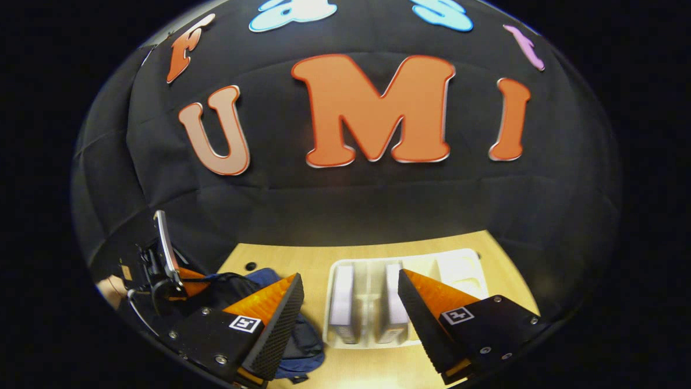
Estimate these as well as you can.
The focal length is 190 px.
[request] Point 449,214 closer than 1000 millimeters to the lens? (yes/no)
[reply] yes
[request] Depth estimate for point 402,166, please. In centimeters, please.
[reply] 46.0 centimeters from the camera.
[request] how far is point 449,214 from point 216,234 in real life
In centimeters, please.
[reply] 92.2 centimeters or so.
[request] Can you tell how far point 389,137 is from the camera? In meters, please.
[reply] Maybe 0.408 meters.
